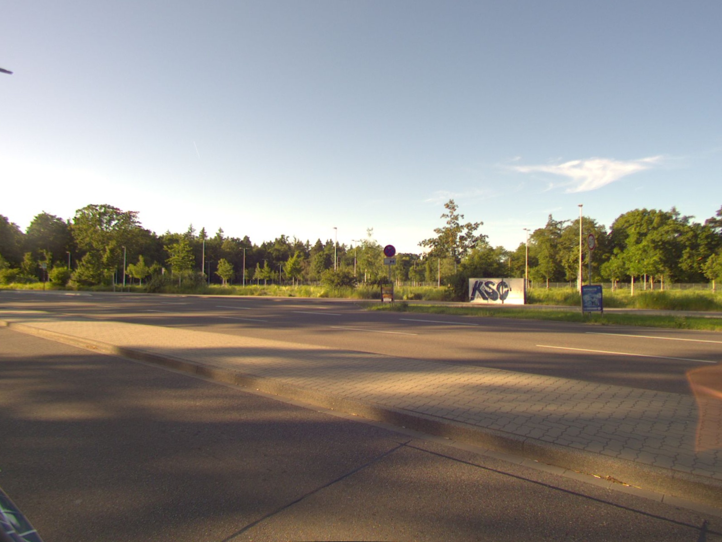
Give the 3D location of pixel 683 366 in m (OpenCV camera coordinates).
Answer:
(5.13, 1.47, 7.32)

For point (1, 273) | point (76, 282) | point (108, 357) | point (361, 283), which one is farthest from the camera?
point (1, 273)

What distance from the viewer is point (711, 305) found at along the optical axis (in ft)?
67.7

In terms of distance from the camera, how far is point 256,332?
40.2 feet

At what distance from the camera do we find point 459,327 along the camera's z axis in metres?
13.1

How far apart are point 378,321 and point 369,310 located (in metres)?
5.97

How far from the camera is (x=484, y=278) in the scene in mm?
27319

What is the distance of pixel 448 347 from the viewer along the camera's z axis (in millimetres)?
9327

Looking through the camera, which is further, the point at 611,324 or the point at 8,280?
the point at 8,280

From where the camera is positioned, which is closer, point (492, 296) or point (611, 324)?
point (611, 324)

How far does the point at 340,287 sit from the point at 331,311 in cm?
1288

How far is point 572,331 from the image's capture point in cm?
1235

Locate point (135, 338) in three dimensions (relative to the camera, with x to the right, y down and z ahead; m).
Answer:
(-5.08, 1.47, 10.01)

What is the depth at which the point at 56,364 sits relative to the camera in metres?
7.69

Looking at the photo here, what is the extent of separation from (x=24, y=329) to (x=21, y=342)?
2.45 m

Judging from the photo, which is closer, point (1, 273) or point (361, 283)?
point (361, 283)

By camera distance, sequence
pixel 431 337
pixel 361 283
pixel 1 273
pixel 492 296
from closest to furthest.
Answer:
1. pixel 431 337
2. pixel 492 296
3. pixel 361 283
4. pixel 1 273

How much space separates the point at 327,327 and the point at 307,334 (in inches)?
76.5

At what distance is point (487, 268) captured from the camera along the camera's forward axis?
27.7 meters

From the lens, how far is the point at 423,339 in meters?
10.7

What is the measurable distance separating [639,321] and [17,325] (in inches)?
768

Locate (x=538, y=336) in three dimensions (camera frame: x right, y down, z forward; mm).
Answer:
(4382, 1561, 11235)

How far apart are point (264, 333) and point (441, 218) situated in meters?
19.7
